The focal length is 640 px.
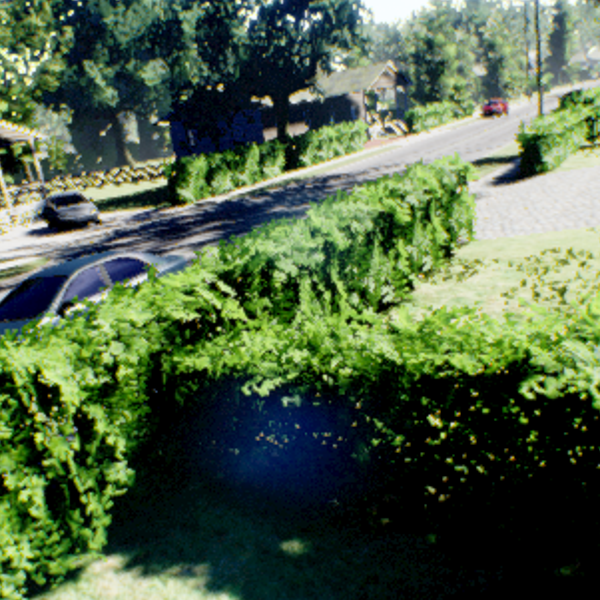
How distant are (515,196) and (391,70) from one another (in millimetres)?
48424

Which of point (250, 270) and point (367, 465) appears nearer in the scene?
point (367, 465)

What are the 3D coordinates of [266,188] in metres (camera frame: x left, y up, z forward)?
(1.75, 5.75, 33.38)

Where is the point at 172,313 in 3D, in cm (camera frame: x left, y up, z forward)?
(127, -15, 633)

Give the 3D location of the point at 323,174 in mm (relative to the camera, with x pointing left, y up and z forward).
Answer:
(-1357, 7001, 36141)

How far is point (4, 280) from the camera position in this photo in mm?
19688

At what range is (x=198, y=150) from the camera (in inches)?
2299

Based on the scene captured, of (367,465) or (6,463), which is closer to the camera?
(6,463)

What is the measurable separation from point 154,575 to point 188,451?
1.65m

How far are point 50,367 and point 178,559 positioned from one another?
2.03 m

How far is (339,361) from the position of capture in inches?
212

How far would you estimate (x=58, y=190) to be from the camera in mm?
59693

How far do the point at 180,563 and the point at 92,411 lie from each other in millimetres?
1548

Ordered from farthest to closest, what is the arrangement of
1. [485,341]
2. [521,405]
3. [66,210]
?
1. [66,210]
2. [485,341]
3. [521,405]

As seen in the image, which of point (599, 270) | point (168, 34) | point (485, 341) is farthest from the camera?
point (168, 34)

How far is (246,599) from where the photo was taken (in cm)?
499

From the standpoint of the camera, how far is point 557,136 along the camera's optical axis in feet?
75.3

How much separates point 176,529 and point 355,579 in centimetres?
192

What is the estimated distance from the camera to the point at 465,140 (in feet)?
143

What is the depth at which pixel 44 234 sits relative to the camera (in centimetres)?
3028

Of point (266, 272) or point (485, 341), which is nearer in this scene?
point (485, 341)

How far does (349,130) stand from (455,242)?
34759mm

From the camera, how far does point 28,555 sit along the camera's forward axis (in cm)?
492
